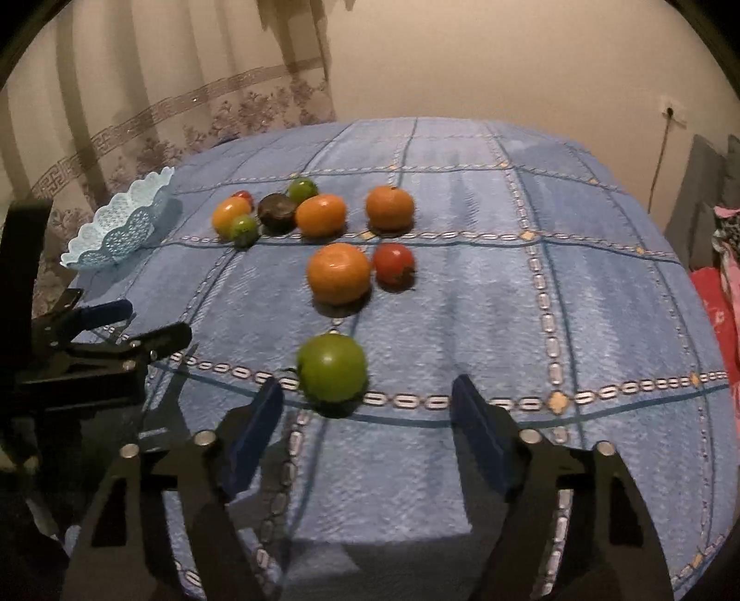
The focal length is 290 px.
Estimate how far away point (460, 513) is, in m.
0.091
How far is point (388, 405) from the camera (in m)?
0.132
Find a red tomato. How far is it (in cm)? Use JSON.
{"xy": [394, 261], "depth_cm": 16.9}
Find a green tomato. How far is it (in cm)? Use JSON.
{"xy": [332, 366], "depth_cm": 11.9}
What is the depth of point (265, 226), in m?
0.252
